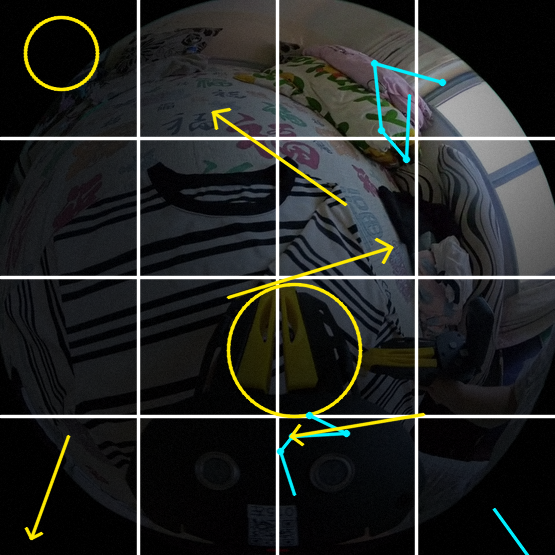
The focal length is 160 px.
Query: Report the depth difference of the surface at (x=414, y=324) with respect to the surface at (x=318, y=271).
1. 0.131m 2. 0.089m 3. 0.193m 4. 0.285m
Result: 1
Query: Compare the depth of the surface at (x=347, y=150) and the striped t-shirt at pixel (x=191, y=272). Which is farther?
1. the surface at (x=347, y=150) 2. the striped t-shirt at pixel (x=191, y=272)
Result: 1
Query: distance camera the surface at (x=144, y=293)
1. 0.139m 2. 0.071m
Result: 1
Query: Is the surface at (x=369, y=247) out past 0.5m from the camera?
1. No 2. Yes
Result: 1
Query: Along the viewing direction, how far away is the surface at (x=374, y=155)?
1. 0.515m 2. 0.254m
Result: 1
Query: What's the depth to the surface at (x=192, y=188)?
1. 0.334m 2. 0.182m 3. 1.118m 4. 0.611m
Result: 2
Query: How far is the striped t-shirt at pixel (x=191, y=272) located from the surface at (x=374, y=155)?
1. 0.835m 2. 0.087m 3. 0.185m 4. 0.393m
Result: 1
